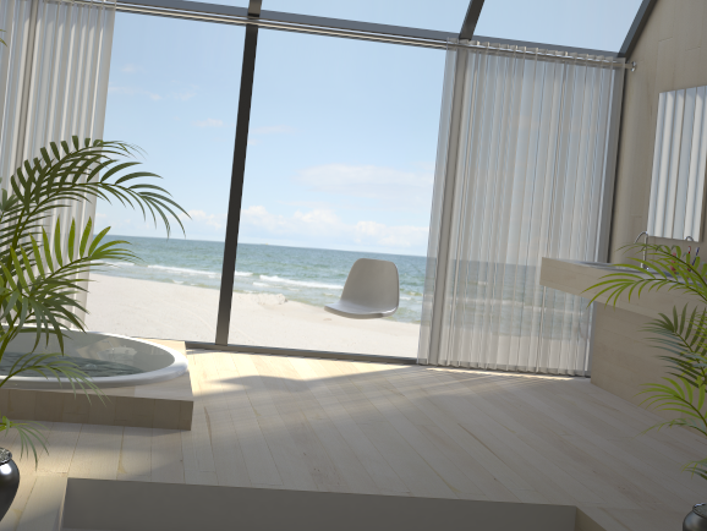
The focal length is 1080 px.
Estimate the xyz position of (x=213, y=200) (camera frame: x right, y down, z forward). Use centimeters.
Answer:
(-220, -103, 1692)

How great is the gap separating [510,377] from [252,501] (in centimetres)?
337

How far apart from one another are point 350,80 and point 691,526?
1418 cm

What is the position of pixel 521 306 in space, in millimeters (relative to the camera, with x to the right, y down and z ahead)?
(1072, 256, 7008)

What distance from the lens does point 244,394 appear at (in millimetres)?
5517

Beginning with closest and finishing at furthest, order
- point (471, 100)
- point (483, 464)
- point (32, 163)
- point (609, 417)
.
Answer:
point (483, 464)
point (609, 417)
point (32, 163)
point (471, 100)

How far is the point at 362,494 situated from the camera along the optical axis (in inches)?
155

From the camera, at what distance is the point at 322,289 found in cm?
1722

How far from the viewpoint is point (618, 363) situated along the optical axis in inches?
263

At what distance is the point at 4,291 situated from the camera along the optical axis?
9.79 feet

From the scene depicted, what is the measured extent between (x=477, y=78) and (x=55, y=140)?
105 inches

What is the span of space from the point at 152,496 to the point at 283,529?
1.56 feet

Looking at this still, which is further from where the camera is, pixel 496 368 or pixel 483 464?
pixel 496 368

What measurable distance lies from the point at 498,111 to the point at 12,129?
301 centimetres

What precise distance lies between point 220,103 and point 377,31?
33.8 feet

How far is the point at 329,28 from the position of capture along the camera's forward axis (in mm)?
6642

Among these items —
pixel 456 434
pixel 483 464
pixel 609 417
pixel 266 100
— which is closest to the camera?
pixel 483 464

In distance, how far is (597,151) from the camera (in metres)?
7.07

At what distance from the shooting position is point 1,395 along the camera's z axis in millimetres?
4475

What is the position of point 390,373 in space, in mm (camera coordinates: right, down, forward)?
(223, 647, 6625)

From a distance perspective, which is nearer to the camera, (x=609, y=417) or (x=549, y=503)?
(x=549, y=503)

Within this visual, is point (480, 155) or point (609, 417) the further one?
point (480, 155)

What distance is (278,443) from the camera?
4.57 meters
